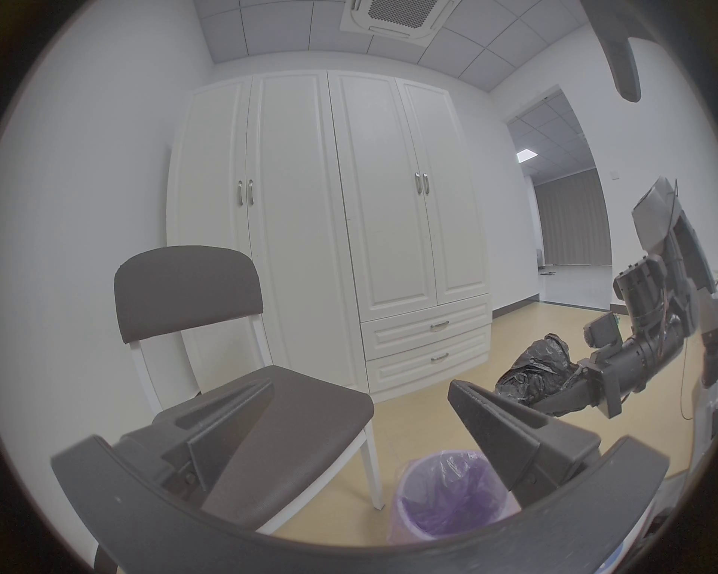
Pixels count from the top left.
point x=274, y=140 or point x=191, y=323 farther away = Point x=274, y=140.
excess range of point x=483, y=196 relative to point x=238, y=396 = 60.3 inches.
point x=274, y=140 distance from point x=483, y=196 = 73.3 inches.
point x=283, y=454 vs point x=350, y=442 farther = Point x=350, y=442.
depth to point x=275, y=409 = 12.5 inches.
